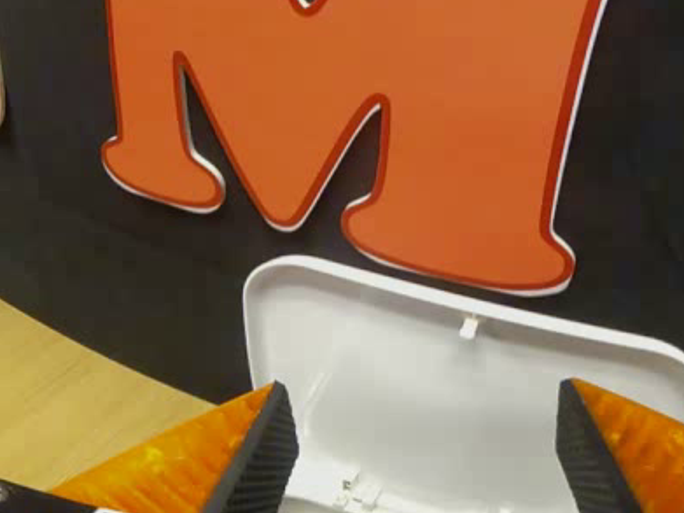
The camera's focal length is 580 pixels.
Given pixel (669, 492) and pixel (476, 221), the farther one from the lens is pixel (476, 221).
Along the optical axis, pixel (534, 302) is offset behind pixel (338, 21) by 8.1 centimetres.
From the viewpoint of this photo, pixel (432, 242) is 32.7 centimetres away.
